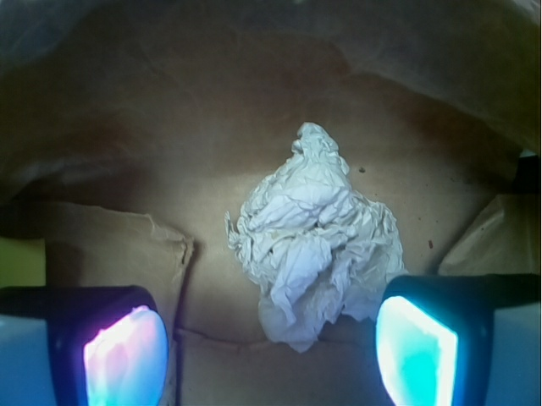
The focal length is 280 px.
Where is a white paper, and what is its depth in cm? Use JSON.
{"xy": [318, 245], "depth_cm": 8.3}
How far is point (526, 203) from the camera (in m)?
0.108
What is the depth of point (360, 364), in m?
0.108
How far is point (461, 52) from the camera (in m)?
0.063
